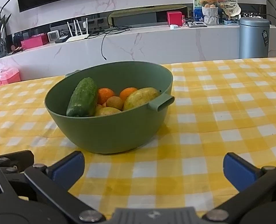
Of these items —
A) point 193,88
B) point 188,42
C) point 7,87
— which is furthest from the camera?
point 188,42

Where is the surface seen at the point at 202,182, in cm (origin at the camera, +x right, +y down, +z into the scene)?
(7.3, 8.3, 23.4)

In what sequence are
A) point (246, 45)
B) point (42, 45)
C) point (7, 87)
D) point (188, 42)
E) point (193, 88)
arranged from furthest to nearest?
point (42, 45) → point (188, 42) → point (246, 45) → point (7, 87) → point (193, 88)

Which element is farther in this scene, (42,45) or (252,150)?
(42,45)

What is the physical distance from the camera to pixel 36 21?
1864 mm

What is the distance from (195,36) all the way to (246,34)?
415 millimetres

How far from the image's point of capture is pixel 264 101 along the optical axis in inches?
14.07

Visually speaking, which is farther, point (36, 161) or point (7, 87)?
point (7, 87)

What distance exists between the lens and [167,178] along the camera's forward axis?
25.0 centimetres

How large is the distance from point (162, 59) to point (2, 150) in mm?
1558

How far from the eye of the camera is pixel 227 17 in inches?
64.85

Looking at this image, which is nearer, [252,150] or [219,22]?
[252,150]

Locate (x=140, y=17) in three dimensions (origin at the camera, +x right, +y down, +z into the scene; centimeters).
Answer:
(1.6, -86.0, 183.0)

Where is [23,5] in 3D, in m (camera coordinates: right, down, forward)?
(-1.128, -1.005, 1.685)

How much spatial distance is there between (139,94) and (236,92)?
0.214 m

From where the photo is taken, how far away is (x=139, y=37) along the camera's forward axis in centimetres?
165.6

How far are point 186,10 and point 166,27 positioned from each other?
26.9cm

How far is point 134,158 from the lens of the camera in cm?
28.9

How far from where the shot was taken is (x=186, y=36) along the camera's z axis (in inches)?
63.99

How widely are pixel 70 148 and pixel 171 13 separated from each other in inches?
66.59

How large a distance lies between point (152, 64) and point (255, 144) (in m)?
0.214

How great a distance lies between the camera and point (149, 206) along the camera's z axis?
0.219m

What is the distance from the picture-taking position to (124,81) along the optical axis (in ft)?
1.331
